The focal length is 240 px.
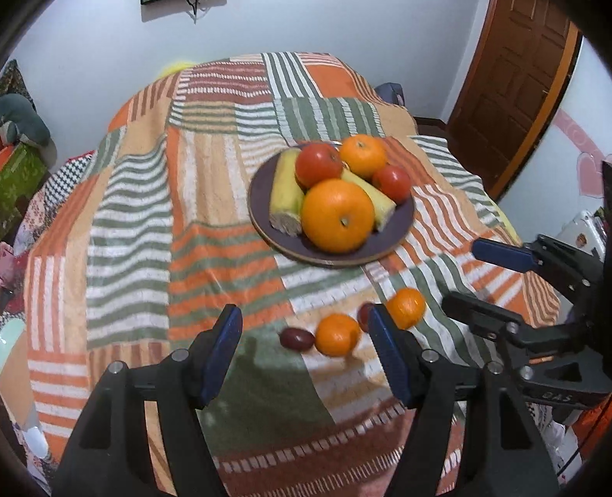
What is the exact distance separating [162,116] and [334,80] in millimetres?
396

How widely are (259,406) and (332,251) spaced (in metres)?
0.14

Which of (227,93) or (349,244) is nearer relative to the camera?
(349,244)

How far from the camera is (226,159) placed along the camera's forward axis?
30.7 centimetres

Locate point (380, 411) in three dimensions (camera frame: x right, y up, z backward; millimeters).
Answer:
(52, -116, -134)

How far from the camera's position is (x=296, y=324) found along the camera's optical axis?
0.608ft

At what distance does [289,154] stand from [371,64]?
1450 millimetres

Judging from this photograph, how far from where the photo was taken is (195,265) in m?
0.20

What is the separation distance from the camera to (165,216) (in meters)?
0.24

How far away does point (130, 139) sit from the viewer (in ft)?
0.98

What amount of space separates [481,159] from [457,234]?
190.7 cm

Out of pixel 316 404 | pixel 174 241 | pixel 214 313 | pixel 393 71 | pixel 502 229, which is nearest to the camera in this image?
pixel 316 404

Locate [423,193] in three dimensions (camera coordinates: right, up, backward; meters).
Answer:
(0.162, 0.076, -0.295)

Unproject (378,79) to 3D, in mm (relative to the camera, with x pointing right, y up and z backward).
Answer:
(487, 1141, -1259)

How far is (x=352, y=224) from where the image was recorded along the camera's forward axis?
0.642 ft

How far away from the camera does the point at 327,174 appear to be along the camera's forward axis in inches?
8.61

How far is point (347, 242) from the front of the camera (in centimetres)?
20.3

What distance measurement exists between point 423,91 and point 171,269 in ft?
6.77

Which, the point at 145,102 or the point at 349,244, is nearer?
the point at 349,244

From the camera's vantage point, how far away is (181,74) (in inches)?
14.20

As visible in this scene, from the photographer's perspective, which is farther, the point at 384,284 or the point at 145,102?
the point at 145,102

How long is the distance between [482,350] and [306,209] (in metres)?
0.21

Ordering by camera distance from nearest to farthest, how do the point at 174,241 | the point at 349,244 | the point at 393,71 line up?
the point at 349,244 < the point at 174,241 < the point at 393,71
